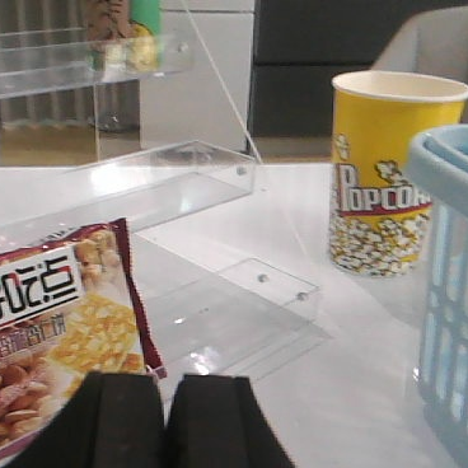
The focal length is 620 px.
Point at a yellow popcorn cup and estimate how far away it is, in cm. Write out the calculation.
Position in the image: (378, 219)
Opposite edges: (389, 274), (402, 73)
Span in pixels = √((402 − 389)² + (274 − 73)²) = 201 px
True span ≈ 19.8 cm
Depth = focal length × true span ÷ span in pixels = 620 × 19.8 ÷ 201 = 61.1 cm
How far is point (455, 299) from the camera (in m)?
0.369
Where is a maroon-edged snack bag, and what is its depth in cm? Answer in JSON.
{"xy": [31, 318], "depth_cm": 37.1}
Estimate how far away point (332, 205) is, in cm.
62.8
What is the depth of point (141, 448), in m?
0.091
